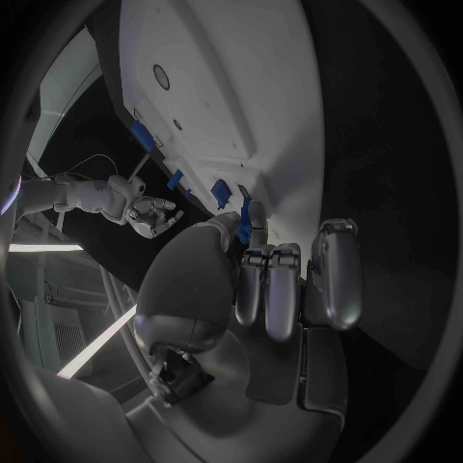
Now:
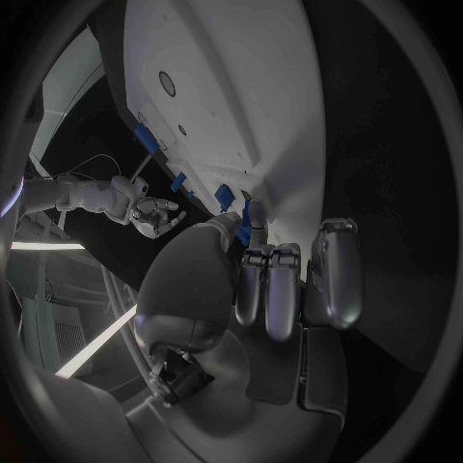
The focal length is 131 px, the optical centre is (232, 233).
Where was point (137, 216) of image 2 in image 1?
[134, 216]
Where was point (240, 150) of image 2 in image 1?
[236, 142]
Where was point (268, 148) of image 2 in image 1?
[264, 137]
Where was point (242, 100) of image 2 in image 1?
[237, 89]
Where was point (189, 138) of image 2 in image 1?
[185, 133]
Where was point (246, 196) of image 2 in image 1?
[244, 193]
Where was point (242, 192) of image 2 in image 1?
[239, 187]
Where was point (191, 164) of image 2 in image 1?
[188, 161]
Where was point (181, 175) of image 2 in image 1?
[178, 172]
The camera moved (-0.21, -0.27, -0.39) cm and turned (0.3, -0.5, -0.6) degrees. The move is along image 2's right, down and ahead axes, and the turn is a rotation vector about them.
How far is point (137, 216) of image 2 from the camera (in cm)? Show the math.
Same point in image 1: (134, 216)
Lens distortion: too large to triangulate
Depth ≈ 31.4 cm
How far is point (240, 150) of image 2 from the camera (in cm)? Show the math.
Same point in image 1: (236, 142)
Lens distortion: too large to triangulate
Depth ≈ 8.2 cm
